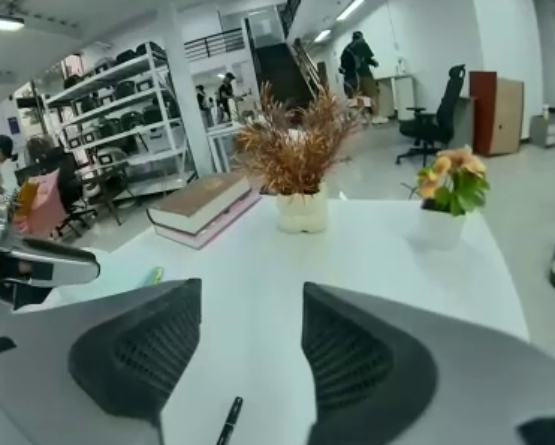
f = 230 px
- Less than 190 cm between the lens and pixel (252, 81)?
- Nope.
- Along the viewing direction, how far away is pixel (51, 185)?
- 175 cm.
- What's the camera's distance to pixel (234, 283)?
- 35 cm.
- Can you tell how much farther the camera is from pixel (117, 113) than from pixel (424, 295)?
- 217 cm.
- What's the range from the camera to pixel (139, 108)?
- 244 cm.
